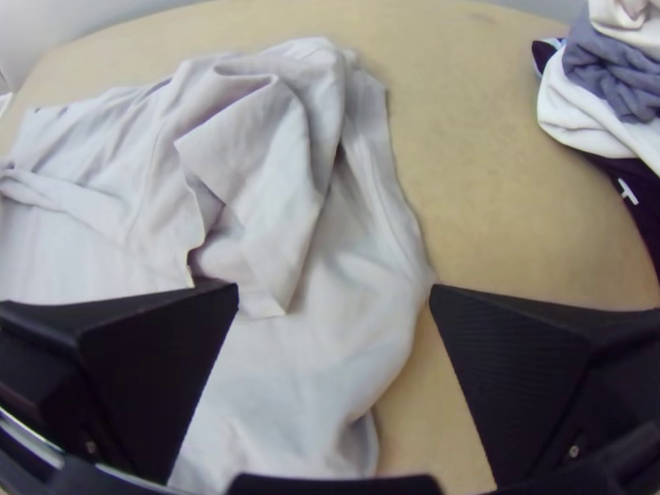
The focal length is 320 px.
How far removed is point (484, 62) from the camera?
9.50 inches

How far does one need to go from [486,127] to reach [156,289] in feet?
0.919

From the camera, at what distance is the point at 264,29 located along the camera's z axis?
0.292 metres

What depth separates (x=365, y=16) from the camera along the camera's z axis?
0.916 feet

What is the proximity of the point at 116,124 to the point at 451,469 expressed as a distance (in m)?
0.425

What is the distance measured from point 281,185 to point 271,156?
0.084 ft

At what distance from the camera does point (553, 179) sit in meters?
0.200

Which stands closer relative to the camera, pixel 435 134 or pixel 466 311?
pixel 466 311

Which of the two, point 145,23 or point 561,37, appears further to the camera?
point 145,23

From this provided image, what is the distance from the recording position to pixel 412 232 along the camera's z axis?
20.0cm

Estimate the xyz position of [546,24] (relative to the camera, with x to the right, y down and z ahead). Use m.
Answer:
(0.264, -0.260, 0.253)

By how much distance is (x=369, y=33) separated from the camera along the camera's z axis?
10.60 inches

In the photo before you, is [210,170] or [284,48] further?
[284,48]

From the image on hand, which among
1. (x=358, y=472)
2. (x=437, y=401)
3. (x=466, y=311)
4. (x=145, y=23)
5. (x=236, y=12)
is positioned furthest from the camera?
(x=145, y=23)

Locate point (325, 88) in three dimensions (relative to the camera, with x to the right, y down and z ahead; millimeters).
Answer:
(-4, -109, 204)

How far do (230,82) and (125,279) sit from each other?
170 millimetres

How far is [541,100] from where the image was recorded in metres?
0.200

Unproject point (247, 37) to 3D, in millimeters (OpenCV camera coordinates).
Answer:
(-93, -228, 291)

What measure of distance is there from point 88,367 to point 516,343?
88 mm

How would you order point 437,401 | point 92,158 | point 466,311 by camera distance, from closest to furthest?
point 466,311 → point 437,401 → point 92,158

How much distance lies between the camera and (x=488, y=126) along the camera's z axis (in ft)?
0.723

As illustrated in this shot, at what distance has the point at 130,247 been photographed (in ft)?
0.748

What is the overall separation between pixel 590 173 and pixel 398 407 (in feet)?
0.758
